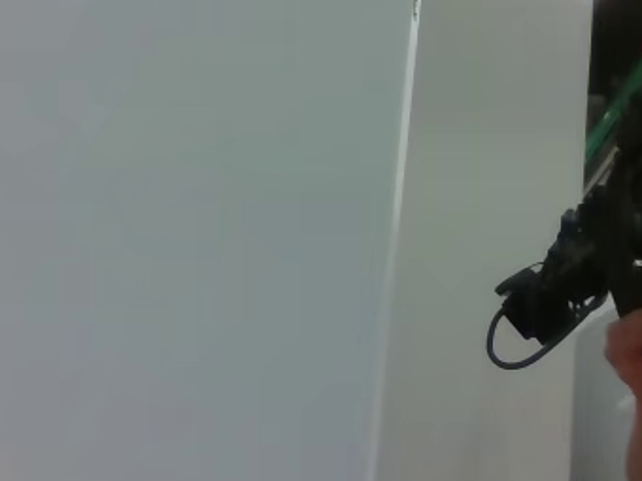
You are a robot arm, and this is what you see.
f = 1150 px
> Compared with point (29,6), is point (423,327) farther from the camera?
Options: No | Yes
Yes
> I want to know how far point (246,61) is from the camera.
Options: 44.5 cm | 90.7 cm | 184.7 cm
90.7 cm
> From where this photo was taken, how far away is point (182,200)?
Options: 144.5 cm | 53.7 cm | 88.1 cm | 32.8 cm
88.1 cm
> What is the depth value of point (106,280)?
Options: 43.1 cm | 86.5 cm
86.5 cm
> What's the distance between point (246,61) and point (182,200)?
Options: 8.1 cm | 12.5 cm
12.5 cm
